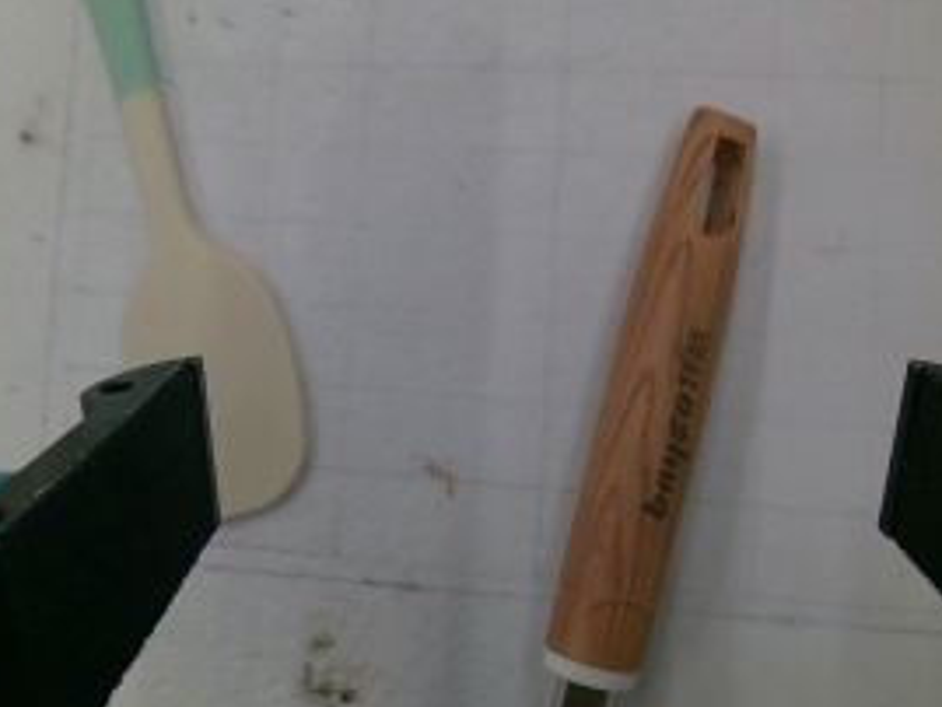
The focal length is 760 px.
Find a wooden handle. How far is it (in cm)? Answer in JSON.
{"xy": [660, 376], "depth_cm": 15.5}
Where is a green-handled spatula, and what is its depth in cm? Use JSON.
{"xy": [201, 309], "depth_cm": 18.7}
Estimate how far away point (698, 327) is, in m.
0.156
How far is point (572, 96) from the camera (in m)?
0.179
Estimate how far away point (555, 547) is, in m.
0.175
